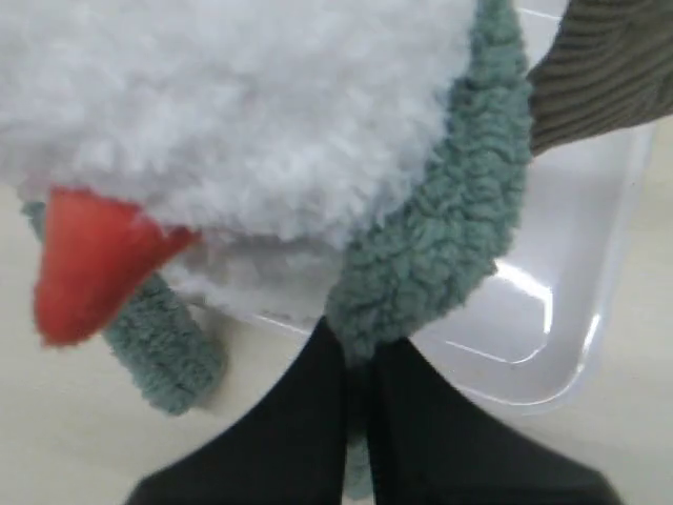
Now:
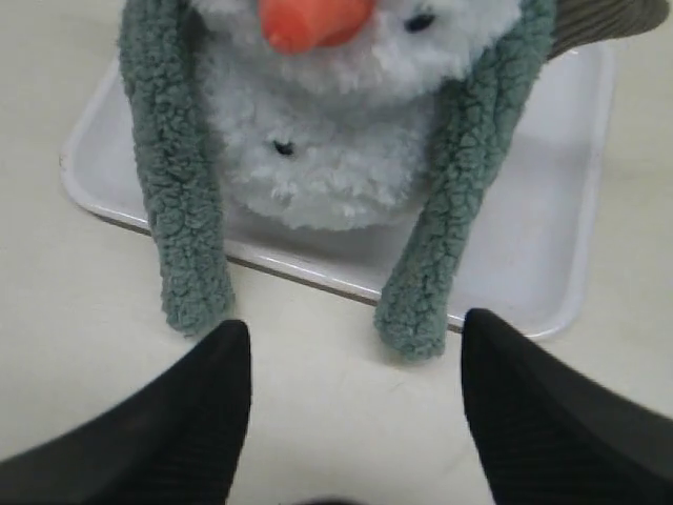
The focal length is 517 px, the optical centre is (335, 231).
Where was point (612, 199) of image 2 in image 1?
[631, 215]
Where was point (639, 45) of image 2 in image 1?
out of view
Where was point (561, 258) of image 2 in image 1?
[559, 298]
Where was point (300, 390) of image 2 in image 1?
hidden
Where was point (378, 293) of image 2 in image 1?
hidden
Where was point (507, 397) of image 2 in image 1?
on the gripper
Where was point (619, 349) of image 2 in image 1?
[625, 406]
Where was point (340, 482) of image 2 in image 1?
out of view
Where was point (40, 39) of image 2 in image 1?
out of view
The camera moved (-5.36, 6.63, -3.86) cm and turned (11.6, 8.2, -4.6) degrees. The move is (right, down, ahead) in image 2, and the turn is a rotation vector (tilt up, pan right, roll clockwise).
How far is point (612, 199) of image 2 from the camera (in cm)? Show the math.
In image 1: (631, 215)
Lens distortion: small
With the camera's turn undone = (631, 215) rotated by (-11.6, -8.2, 4.6) degrees = (540, 338)
Shift in y = 338 - 199 = 139 px
Pixels from centre = 338 - 231 = 107 px
Depth = (focal length * move down - pixels from centre * move ahead) / shift = (517 * 6.63 - 107 * (-3.86)) / 139 = (3427.71 - (-413.02)) / 139 = 3840.73 / 139 = 27.6 cm
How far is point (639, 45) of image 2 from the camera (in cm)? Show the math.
In image 1: out of view, so can't triangulate
Depth ~ 31.6 cm
